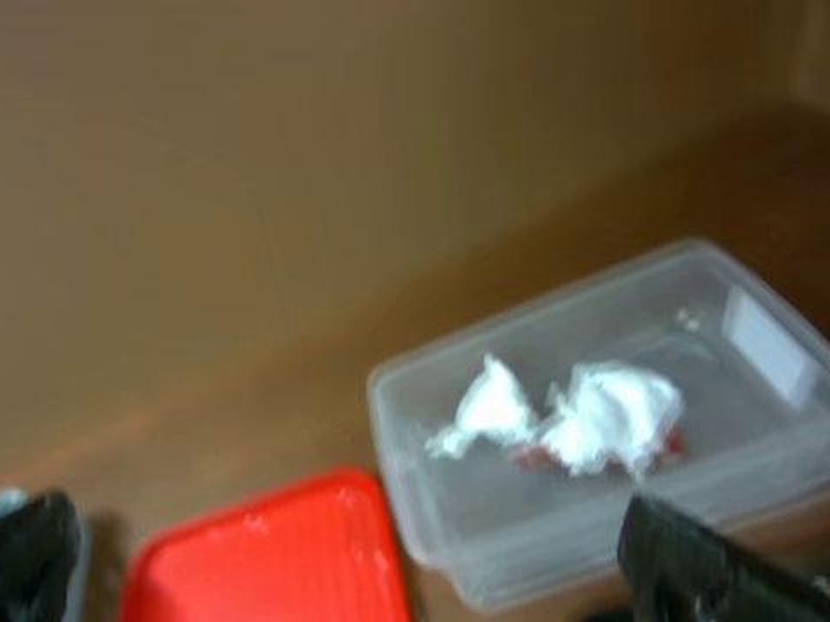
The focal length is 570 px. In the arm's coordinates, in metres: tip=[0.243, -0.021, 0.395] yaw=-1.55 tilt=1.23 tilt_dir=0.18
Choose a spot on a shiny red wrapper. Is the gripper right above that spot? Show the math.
Shiny red wrapper: pixel (537, 457)
Spot straight below the gripper: below the image
Offset right in the image ≈ 0.014 m
Offset up in the image ≈ 0.211 m
Image right, in the arm's axes = (cos(yaw), sin(yaw)) = (cos(-1.55), sin(-1.55)) = (0.021, -1.000)
Image up, in the arm's axes = (-sin(yaw), cos(yaw)) = (1.000, 0.021)
Move = offset right × image right + offset up × image up = 0.014 × (0.021, -1.000) + 0.211 × (1.000, 0.021) = (0.211, -0.010) m
Target = tip + move = (0.243, -0.021) + (0.211, -0.010) = (0.454, -0.031) m
Distance to move = √(0.211² + (-0.010)²) = 0.211 m
Lined up (within 0.02 m)? 0.211 ≥ 0.02, so no
